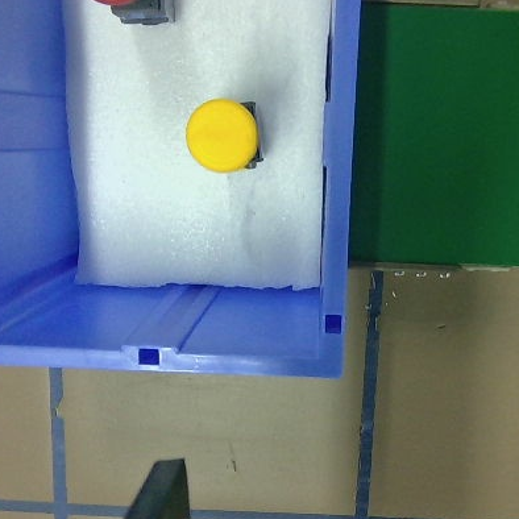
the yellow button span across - 0.04 metres
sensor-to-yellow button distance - 0.32 metres
